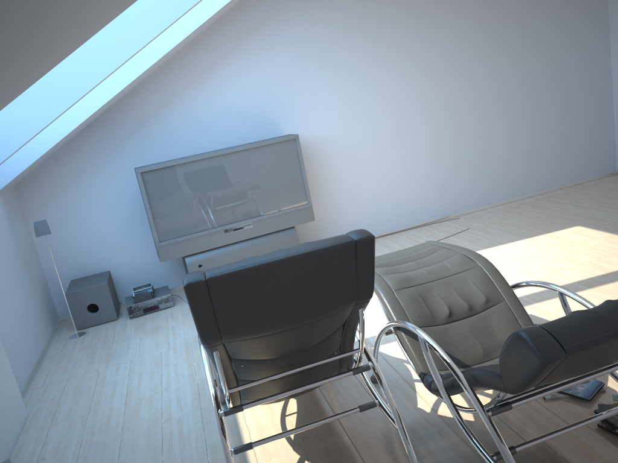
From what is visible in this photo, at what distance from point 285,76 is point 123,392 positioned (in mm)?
3667

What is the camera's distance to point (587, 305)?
245 cm

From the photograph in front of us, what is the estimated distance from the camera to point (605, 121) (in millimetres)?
7098

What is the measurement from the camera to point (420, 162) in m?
6.50

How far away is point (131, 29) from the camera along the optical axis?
351 cm

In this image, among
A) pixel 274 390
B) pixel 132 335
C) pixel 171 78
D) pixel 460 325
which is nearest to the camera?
pixel 274 390

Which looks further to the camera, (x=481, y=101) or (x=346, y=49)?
(x=481, y=101)

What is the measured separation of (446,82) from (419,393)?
4.36 m

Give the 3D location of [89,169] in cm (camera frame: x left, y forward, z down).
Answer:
(227, 553, -64)

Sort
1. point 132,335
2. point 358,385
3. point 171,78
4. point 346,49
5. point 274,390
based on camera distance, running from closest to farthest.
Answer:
point 274,390, point 358,385, point 132,335, point 171,78, point 346,49

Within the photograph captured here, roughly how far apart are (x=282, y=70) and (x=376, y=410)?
4001 millimetres

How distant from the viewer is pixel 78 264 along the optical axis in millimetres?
5675

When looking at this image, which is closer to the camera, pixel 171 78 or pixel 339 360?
pixel 339 360

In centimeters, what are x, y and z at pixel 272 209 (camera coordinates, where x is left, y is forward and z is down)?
(39, 568, -23)

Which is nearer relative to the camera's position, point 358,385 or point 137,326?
point 358,385

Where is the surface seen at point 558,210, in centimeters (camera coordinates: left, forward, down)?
(-288, 618, -24)

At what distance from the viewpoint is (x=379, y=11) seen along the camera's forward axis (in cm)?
603

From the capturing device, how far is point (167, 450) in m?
3.09

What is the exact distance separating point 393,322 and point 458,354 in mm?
370

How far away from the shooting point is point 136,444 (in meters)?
3.21

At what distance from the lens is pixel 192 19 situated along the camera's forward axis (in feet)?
16.0

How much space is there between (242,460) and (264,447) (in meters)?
0.14

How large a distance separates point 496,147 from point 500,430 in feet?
15.6
